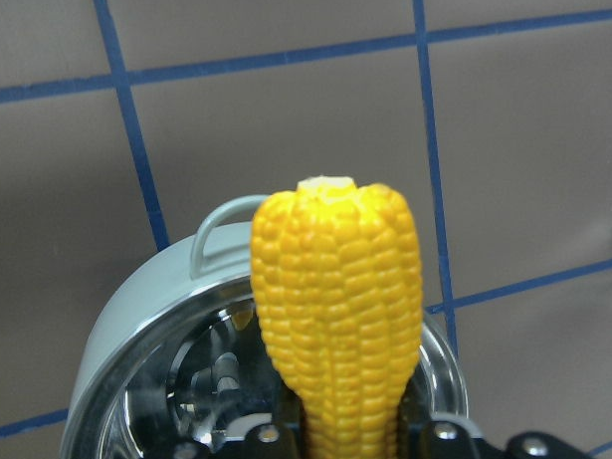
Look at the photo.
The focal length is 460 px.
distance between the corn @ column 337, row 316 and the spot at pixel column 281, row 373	0.029 metres.
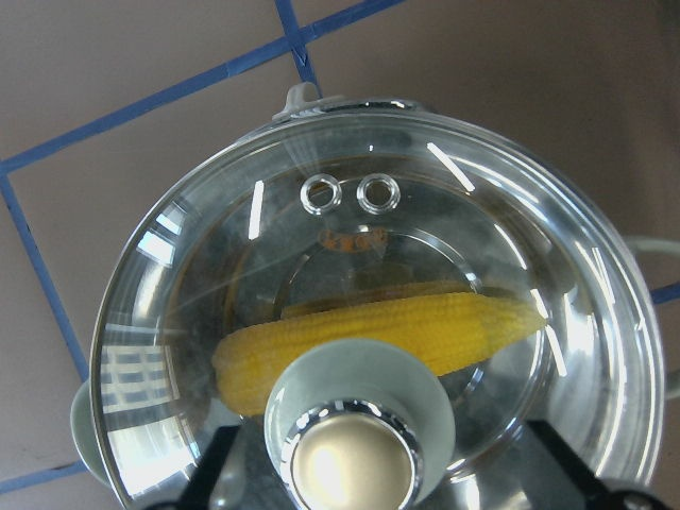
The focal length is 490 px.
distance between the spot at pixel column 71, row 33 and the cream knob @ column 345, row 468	0.349 metres.
